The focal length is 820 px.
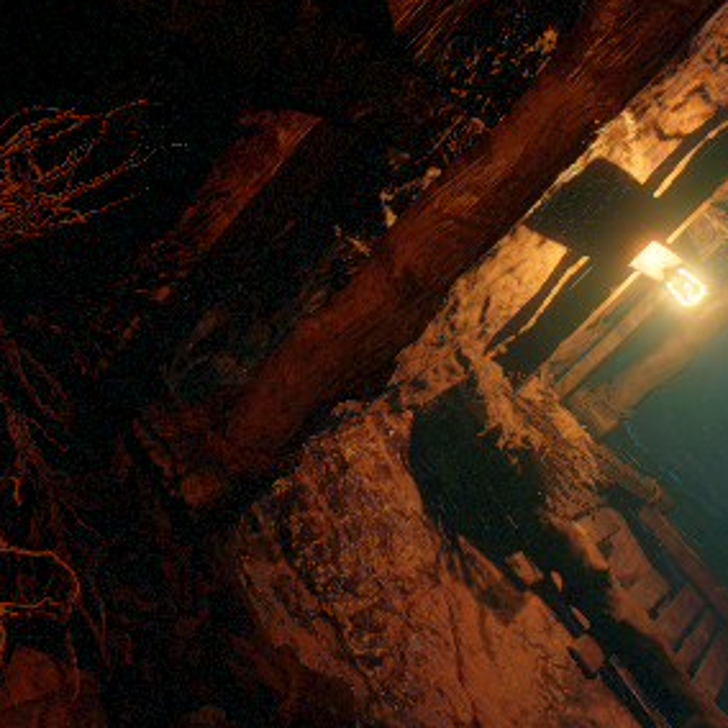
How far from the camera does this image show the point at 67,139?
2.68 m

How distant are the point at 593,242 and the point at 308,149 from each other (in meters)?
4.33

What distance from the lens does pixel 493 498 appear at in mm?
6674

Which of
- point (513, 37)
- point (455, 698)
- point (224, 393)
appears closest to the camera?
point (513, 37)

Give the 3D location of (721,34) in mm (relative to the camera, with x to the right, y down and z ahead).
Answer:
(2426, -2234, 5077)

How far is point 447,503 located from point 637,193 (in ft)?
9.49

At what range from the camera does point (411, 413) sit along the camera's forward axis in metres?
6.91

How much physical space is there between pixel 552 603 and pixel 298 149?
475 centimetres

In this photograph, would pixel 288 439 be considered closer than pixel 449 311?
Yes

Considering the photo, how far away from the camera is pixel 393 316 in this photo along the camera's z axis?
337 centimetres

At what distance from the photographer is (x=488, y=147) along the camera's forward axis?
306 centimetres

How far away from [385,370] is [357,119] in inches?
47.9

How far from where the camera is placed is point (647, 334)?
1077 cm

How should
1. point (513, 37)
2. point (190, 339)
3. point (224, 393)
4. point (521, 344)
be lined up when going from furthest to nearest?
point (521, 344) > point (190, 339) > point (224, 393) > point (513, 37)

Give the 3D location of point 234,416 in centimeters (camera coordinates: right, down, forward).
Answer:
(-55, 19, 372)

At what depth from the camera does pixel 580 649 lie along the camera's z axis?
607cm

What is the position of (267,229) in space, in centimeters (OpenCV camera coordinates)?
(-36, -54, 316)

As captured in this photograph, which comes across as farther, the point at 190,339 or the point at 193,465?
the point at 190,339

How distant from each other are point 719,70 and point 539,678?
4.43 m

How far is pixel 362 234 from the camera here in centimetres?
400

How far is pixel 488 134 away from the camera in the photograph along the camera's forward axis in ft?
10.1

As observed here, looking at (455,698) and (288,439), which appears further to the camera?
(455,698)

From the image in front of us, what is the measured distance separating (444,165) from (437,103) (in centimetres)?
42
